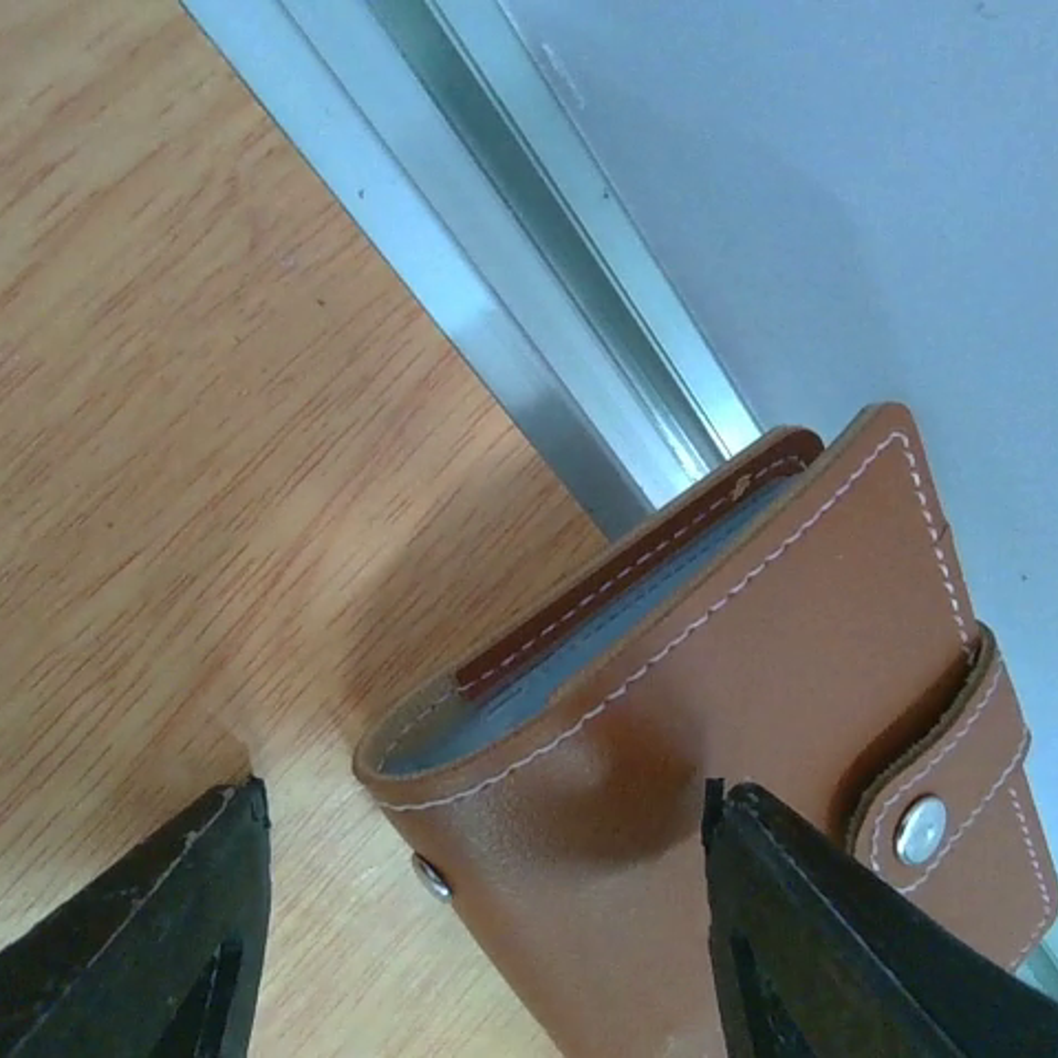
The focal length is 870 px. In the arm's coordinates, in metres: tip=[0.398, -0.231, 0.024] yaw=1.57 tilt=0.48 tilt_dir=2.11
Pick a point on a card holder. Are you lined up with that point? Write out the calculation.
Card holder: pixel (752, 664)
Going straight down, the gripper lands at: (486, 829)
Error right in the picture ≈ 0.031 m
Error up in the picture ≈ 0.016 m
Picture right, in the arm's axes = (cos(yaw), sin(yaw)) = (cos(1.57), sin(1.57)) = (0.001, 1.000)
Picture up, in the arm's axes = (-sin(yaw), cos(yaw)) = (-1.000, 0.001)
Move = error right × picture right + error up × picture up = 0.031 × (0.001, 1.000) + 0.016 × (-1.000, 0.001) = (-0.016, 0.031) m
Target = tip + move = (0.398, -0.231) + (-0.016, 0.031) = (0.382, -0.200) m
Length of the move = √((-0.016)² + 0.031²) = 0.035 m
Lined up (within 0.02 m)? 0.035 ≥ 0.02, so no
